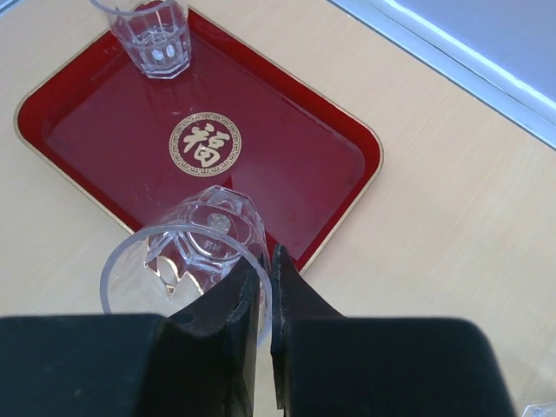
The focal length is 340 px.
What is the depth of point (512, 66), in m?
0.31
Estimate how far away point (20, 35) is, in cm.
29.1
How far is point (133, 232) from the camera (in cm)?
23.4
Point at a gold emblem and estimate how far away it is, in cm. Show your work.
Location: (205, 141)
Edge pixels: (169, 144), (241, 144)
Apparent size = 241 - 169 = 72 px
Real size ≈ 5.5 cm
Distance from the camera = focal length · real size / apparent size = 340 · 5.5 / 72 = 26.0 cm
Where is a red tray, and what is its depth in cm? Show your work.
Location: (110, 126)
Edge pixels: (72, 60), (331, 234)
Apparent size = √((331 - 72)² + (234 - 60)²) = 312 px
Real size ≈ 23.9 cm
Distance from the camera = focal length · real size / apparent size = 340 · 23.9 / 312 = 26.0 cm
